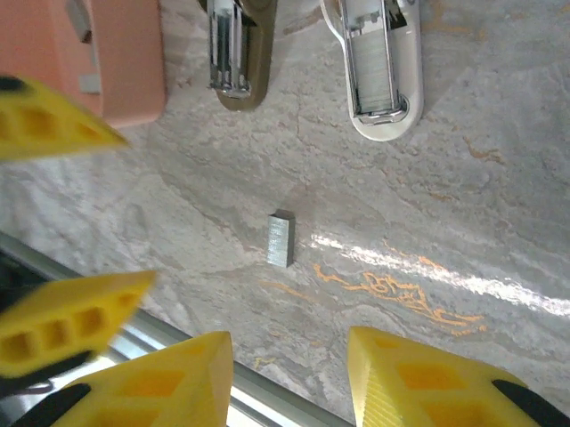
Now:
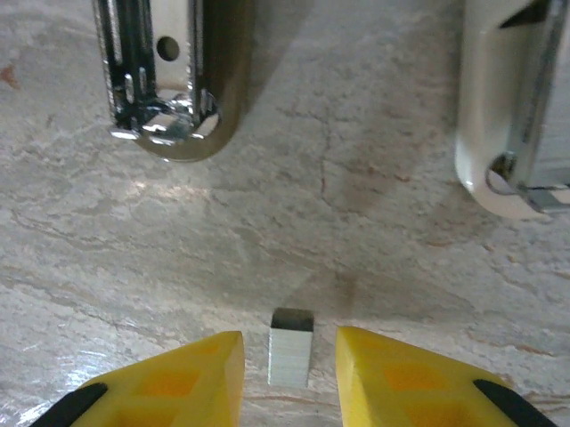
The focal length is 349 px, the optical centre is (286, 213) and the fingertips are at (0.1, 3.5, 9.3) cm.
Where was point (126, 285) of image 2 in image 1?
[212, 188]
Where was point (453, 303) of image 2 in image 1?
[371, 214]
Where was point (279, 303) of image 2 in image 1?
[278, 205]
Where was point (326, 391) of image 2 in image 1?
[303, 284]
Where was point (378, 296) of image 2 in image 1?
[328, 205]
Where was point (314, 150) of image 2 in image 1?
[294, 110]
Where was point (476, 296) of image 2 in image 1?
[384, 209]
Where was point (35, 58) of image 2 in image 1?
[198, 73]
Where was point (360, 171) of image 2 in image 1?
[314, 121]
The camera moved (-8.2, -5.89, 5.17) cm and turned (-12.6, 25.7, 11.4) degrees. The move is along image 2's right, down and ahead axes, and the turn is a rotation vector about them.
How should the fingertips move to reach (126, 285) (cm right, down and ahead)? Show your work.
Match in image 1: (212, 188)
Lens distortion: small
Without the rotation = (212, 188) rotated by (12.6, -25.7, -11.4) degrees = (-5, 130)
Parallax in y = 130 - 285 = -155 px
Pixels from centre = 130 - 213 = -83 px
Depth = (focal length · move down - pixels from centre · move ahead) / parallax = (349 · (-5.89) - (-83) · 5.17) / (-155) = (-2055.61 - (-429.11)) / (-155) = -1626.5 / (-155) = 10.5 cm
Right of the camera = (x - centre x) · depth / focal length = (126 - 286) · 10.5 / 349 = -4.8 cm
Down from the camera = (y - centre y) · depth / focal length = (285 - 213) · 10.5 / 349 = 2.2 cm
Offset = (right, down, depth) - fingertips = (-4.8, 2.2, 10.5) - (0.1, 3.5, 9.3) = (-4.9, -1.3, 1.2) cm
Is that point where the fingertips would close? no
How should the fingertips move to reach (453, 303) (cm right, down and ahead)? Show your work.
Match in image 1: (371, 214)
Lens distortion: small
Without the rotation = (371, 214) rotated by (12.6, -25.7, -11.4) degrees = (203, 134)
Parallax in x = 203 - 453 = -250 px
Pixels from centre = 203 - 286 = -83 px
Depth = (focal length · move right - pixels from centre · move ahead) / parallax = (349 · (-8.2) - (-83) · 5.17) / (-250) = (-2861.8 - (-429.11)) / (-250) = -2432.69 / (-250) = 9.7 cm
Right of the camera = (x - centre x) · depth / focal length = (453 - 286) · 9.7 / 349 = 4.6 cm
Down from the camera = (y - centre y) · depth / focal length = (303 - 213) · 9.7 / 349 = 2.5 cm
Offset = (right, down, depth) - fingertips = (4.6, 2.5, 9.7) - (0.1, 3.5, 9.3) = (4.5, -1.0, 0.4) cm
Is that point where the fingertips would close? maybe
